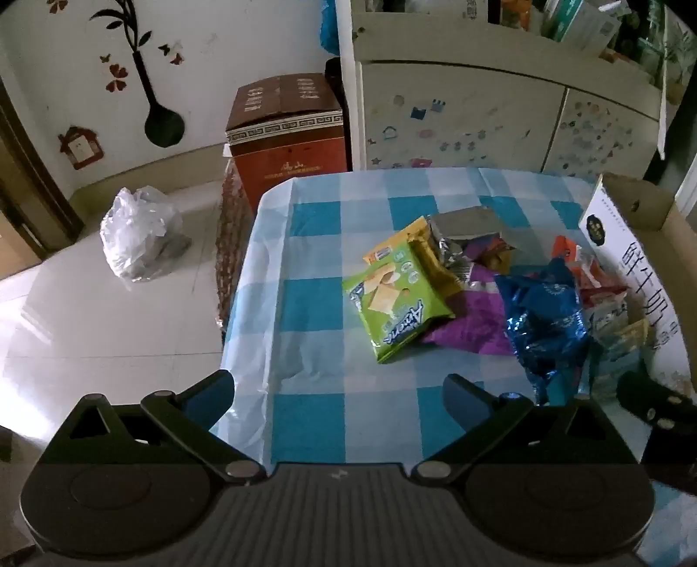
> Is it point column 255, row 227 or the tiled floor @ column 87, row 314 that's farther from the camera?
Farther: the tiled floor @ column 87, row 314
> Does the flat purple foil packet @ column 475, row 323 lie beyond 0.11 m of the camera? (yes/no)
yes
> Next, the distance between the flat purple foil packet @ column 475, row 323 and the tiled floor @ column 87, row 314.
approx 0.86 m
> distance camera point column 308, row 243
That's 0.32 m.
